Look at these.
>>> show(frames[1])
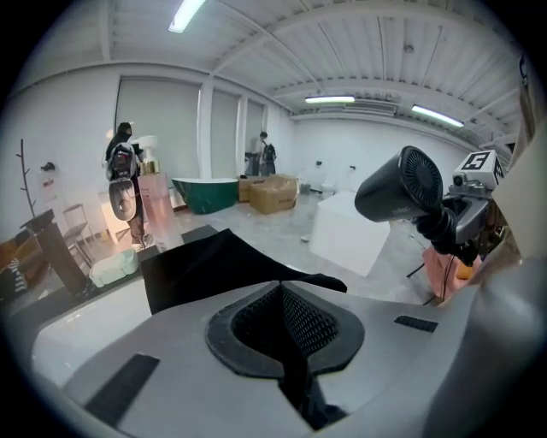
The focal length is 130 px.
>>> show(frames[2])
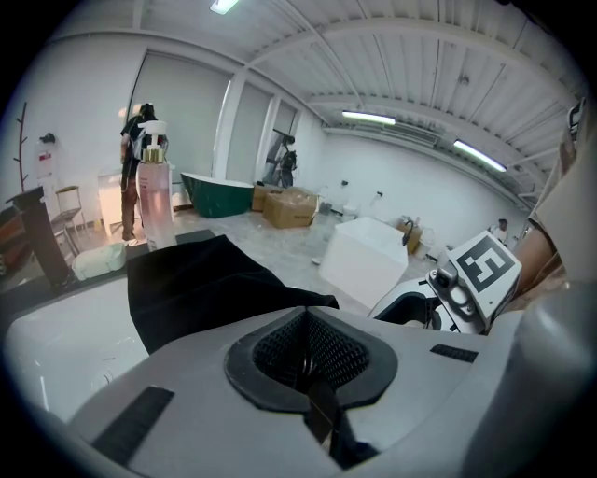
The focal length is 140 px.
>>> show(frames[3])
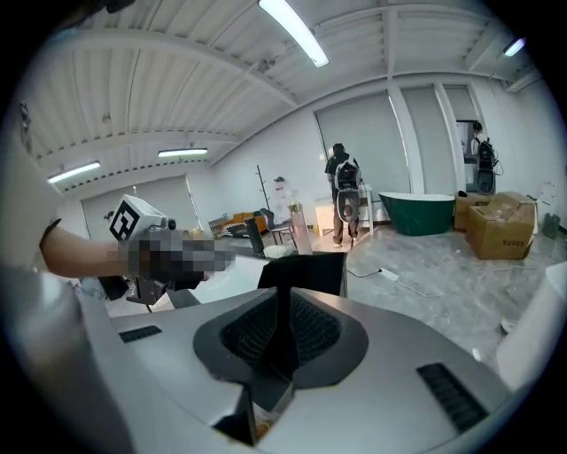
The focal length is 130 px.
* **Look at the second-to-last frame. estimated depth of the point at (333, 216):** 4.18 meters
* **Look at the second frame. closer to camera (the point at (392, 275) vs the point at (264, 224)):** the point at (392, 275)
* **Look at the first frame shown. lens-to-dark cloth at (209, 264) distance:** 0.25 meters
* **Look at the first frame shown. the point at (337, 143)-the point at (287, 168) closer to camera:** the point at (337, 143)
